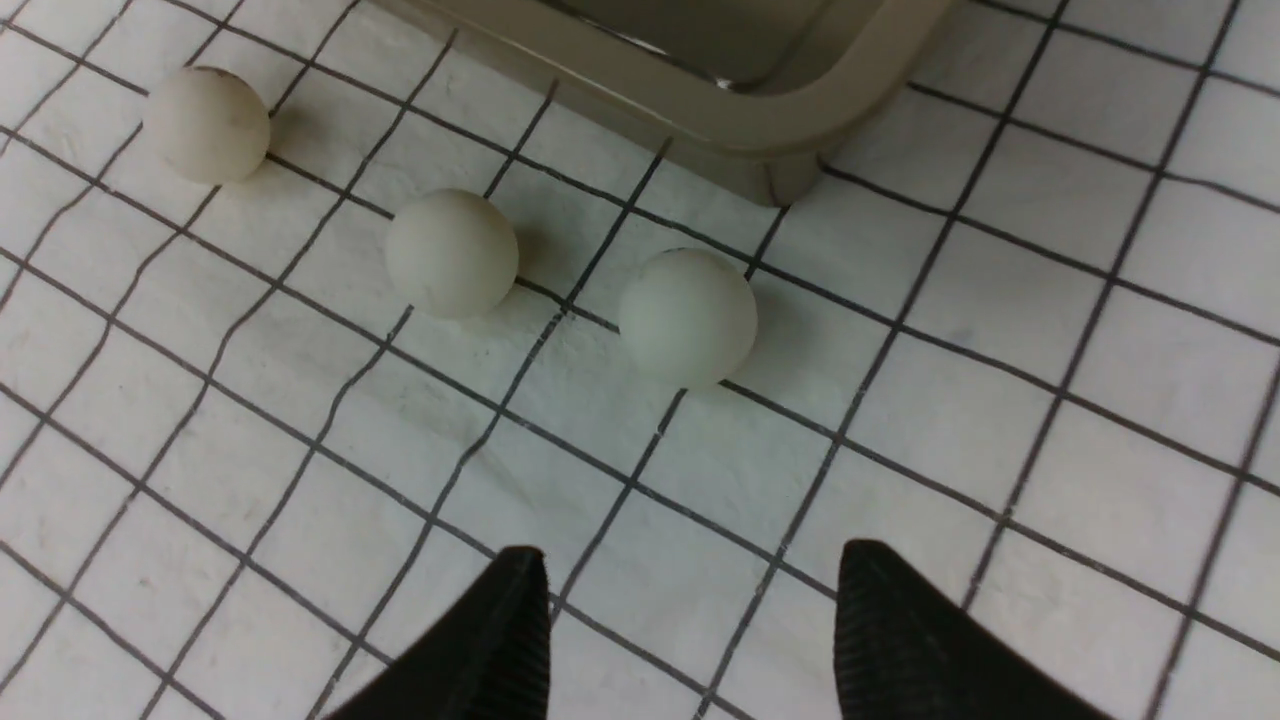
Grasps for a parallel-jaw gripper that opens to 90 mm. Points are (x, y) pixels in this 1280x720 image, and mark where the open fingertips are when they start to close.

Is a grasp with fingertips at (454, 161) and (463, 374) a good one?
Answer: Yes

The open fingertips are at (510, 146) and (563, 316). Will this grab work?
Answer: No

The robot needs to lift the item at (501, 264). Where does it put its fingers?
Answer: [[396, 340], [527, 185]]

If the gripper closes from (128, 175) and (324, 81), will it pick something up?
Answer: Yes

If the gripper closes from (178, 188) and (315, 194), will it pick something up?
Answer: No

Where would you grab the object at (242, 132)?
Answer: [[172, 209], [283, 68]]

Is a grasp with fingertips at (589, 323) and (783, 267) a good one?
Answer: Yes

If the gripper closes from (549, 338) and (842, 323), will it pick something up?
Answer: Yes

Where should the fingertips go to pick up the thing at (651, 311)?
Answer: [[580, 325], [806, 316]]

